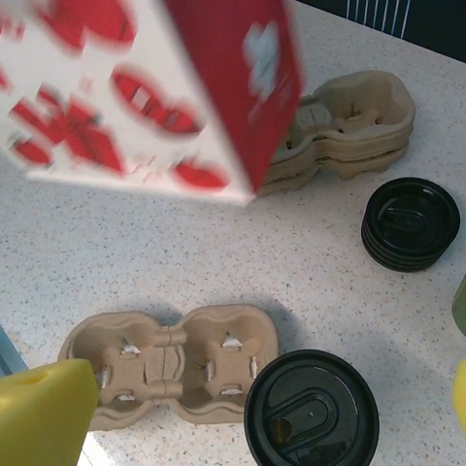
Relative to where the hand is now, is the cardboard tray seen at column 174, row 374 left or right?

left

how far ahead along the gripper direction is the cardboard tray seen at column 174, row 374
(in meters) A rough figure will do. Digits only.

0.18

